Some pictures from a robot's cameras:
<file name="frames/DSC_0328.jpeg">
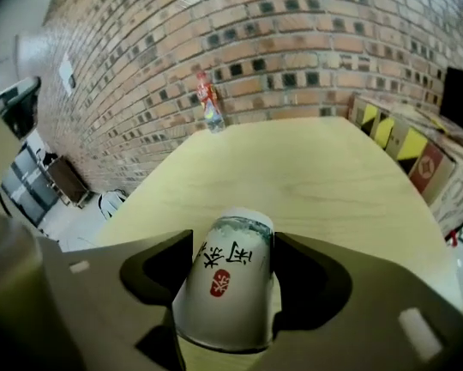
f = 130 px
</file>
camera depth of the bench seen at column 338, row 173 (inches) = 6.8
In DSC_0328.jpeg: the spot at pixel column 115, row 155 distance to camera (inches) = 30.9
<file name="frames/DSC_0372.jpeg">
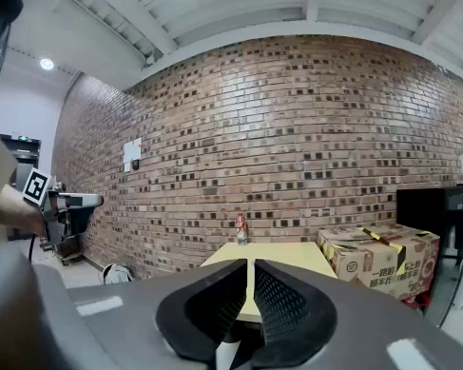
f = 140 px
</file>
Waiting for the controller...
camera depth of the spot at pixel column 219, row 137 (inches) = 38.5
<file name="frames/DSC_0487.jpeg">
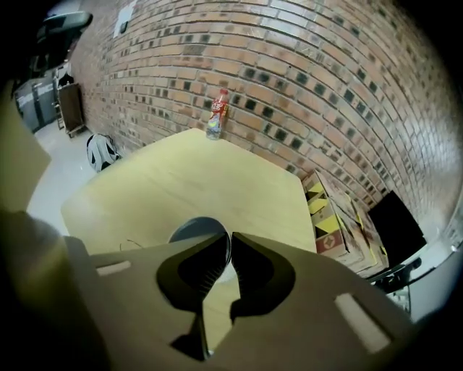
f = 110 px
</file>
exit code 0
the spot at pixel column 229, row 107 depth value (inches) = 15.8
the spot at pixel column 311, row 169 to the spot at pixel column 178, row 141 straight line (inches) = 22.4
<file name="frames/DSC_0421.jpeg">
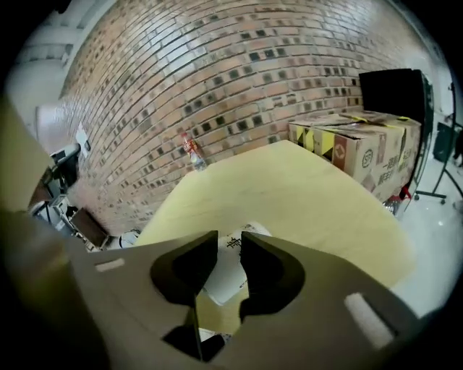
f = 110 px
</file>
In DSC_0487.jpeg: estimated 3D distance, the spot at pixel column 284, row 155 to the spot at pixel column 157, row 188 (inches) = 18.7
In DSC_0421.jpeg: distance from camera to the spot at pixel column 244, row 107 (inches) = 16.9
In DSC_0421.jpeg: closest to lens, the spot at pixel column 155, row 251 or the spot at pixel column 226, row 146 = spot at pixel column 155, row 251
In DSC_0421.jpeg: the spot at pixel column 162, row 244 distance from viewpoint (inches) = 2.6
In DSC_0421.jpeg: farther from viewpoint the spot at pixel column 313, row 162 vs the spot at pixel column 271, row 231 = spot at pixel column 313, row 162
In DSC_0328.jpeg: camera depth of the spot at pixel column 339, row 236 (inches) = 4.5
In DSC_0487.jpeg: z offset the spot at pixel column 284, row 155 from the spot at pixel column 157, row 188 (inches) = 9.3
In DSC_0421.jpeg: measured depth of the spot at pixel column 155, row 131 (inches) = 19.4
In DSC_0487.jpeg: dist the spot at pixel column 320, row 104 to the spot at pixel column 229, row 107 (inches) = 13.9
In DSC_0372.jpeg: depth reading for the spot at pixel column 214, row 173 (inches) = 38.4
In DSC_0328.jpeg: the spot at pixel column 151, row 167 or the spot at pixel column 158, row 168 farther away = spot at pixel column 151, row 167
